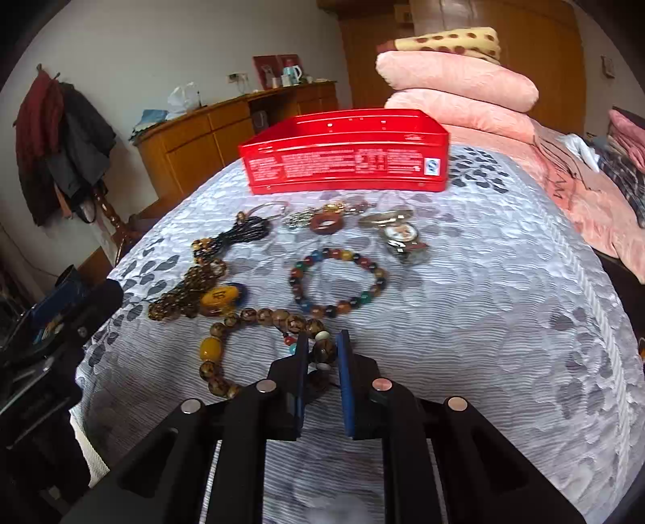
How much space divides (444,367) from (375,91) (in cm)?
429.7

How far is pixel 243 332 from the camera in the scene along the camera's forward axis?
0.150 meters

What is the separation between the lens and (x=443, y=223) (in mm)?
203

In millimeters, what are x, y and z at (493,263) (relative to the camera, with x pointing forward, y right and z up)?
(158, 132, 9)

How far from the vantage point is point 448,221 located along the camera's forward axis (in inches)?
8.07

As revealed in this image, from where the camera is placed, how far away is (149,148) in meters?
1.206

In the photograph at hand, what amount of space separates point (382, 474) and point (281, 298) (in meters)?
0.125

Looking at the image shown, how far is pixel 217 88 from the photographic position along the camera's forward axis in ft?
5.327

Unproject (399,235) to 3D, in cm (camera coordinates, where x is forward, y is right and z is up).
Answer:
(17.5, 5.7, 2.9)

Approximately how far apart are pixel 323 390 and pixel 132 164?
6.748ft

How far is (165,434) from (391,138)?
0.275 m

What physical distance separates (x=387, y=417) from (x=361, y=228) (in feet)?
0.573

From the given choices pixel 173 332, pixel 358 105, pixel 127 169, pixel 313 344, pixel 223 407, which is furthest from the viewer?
pixel 358 105

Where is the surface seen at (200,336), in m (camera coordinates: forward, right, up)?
(0.151, -0.083, -0.042)

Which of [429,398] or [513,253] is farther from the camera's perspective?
[513,253]

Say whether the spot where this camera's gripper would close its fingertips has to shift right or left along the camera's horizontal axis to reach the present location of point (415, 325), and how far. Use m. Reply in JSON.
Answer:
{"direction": "right", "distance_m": 0.053}

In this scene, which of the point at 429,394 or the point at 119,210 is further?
the point at 119,210

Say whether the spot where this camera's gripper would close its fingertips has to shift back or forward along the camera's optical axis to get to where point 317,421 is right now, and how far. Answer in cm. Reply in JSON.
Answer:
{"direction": "back", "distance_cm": 2.6}

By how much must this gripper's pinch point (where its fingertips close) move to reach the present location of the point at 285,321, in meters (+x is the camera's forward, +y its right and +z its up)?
(0.016, -0.023, 0.008)

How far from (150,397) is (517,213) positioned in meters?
0.363

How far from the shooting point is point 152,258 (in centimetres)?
23.8

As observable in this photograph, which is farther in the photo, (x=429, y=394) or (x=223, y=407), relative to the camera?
(x=429, y=394)

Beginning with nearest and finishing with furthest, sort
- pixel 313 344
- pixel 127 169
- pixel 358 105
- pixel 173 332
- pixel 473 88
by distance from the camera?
pixel 313 344 → pixel 173 332 → pixel 473 88 → pixel 127 169 → pixel 358 105

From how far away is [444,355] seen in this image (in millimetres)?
118

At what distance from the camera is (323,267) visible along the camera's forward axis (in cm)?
18.4

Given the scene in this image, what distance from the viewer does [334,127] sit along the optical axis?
0.416 m

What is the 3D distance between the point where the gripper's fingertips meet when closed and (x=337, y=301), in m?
0.035
